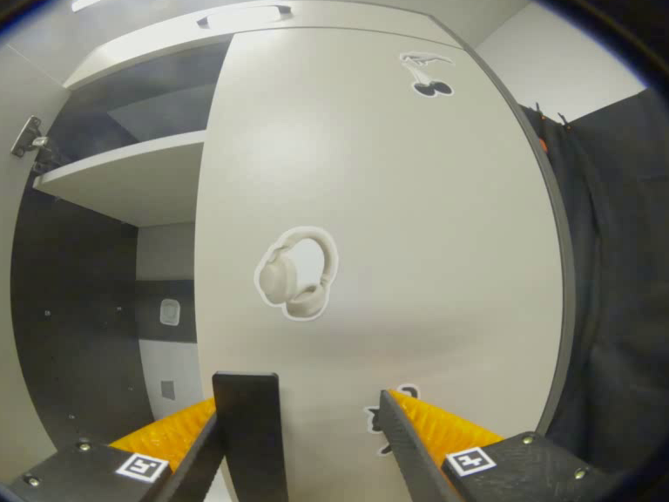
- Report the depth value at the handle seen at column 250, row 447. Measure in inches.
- About 4.0 inches.
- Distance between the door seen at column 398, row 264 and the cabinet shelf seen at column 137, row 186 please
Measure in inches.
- About 11.4 inches.
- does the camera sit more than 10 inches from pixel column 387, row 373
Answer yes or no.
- No.
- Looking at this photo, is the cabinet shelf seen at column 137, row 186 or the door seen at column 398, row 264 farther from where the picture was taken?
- The cabinet shelf.
